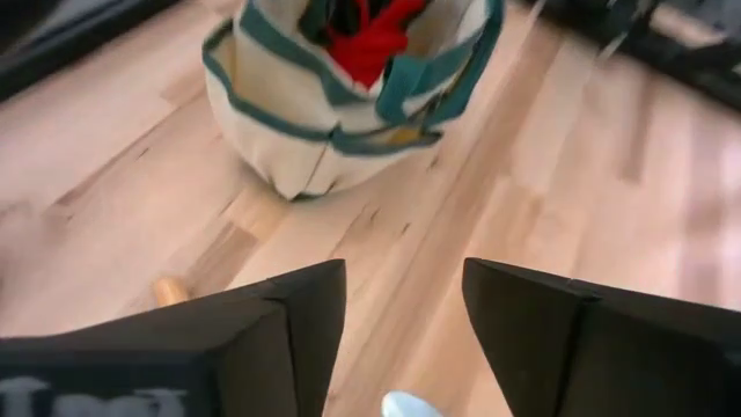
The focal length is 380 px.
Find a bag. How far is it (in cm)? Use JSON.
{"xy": [317, 129], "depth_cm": 19.8}
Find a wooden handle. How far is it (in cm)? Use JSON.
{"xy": [170, 293], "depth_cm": 24.3}
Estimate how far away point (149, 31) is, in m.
0.345
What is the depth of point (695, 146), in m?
0.430
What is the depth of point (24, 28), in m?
0.302
